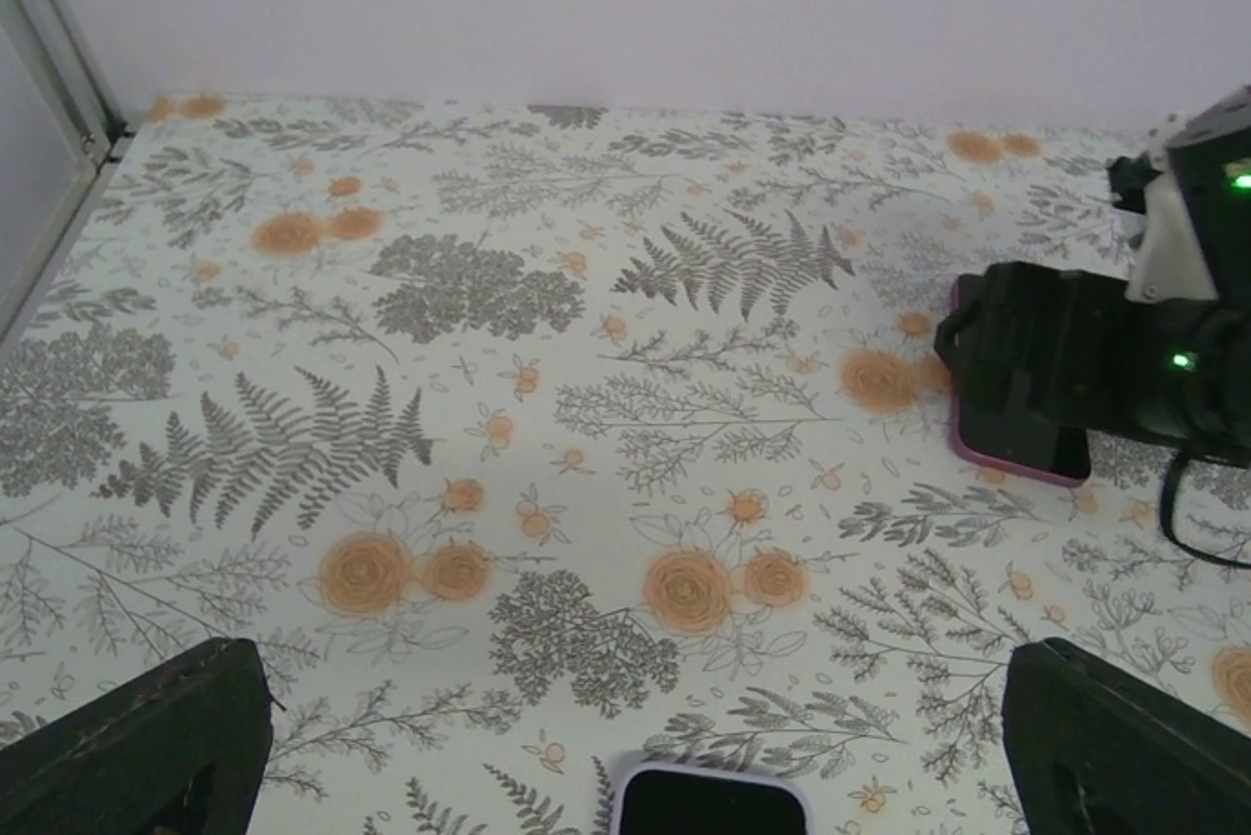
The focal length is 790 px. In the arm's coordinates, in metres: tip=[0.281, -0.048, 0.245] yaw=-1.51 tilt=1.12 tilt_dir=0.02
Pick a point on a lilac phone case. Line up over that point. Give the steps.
Lilac phone case: pixel (964, 452)
Going straight down, the gripper lands: below the picture
Offset right in the picture ≈ 0.192 m
Offset up in the picture ≈ 0.206 m
Picture right, in the arm's axes = (cos(yaw), sin(yaw)) = (cos(-1.51), sin(-1.51)) = (0.061, -0.998)
Picture up, in the arm's axes = (-sin(yaw), cos(yaw)) = (0.998, 0.061)
Move = offset right * picture right + offset up * picture up = 0.192 * (0.061, -0.998) + 0.206 * (0.998, 0.061) = (0.217, -0.179) m
Target = tip + move = (0.281, -0.048) + (0.217, -0.179) = (0.498, -0.227) m
Length of the move = sqrt(0.217^2 + (-0.179)^2) = 0.281 m
Lined up to begin with (within 0.02 m)? 0.281 >= 0.02, so no
